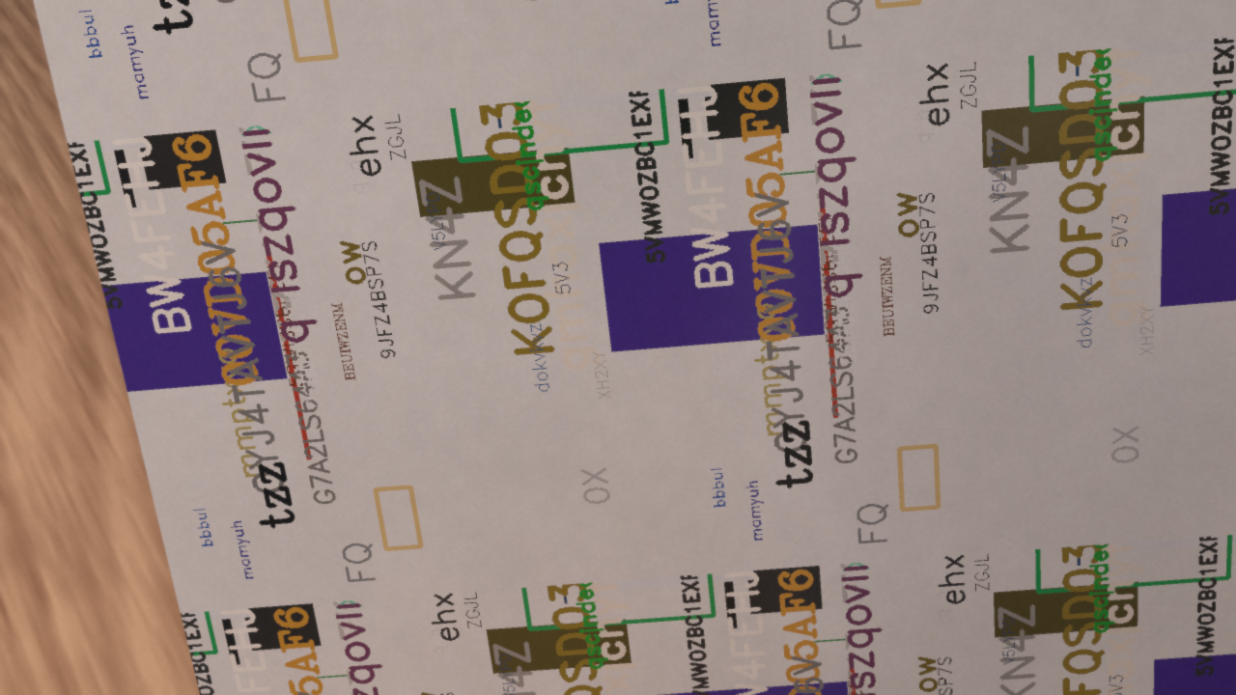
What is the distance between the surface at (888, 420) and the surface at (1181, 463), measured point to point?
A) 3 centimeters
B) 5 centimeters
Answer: B) 5 centimeters
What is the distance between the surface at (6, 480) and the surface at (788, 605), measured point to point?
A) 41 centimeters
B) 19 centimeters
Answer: A) 41 centimeters
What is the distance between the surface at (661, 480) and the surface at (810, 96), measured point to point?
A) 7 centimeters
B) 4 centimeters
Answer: A) 7 centimeters
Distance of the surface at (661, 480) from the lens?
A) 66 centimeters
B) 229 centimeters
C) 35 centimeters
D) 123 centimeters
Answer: C) 35 centimeters
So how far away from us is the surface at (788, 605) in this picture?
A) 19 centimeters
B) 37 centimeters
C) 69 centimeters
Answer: B) 37 centimeters
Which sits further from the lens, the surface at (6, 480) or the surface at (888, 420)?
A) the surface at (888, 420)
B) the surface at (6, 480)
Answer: B) the surface at (6, 480)
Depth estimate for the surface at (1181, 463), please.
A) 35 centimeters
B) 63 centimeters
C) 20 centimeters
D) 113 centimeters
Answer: A) 35 centimeters
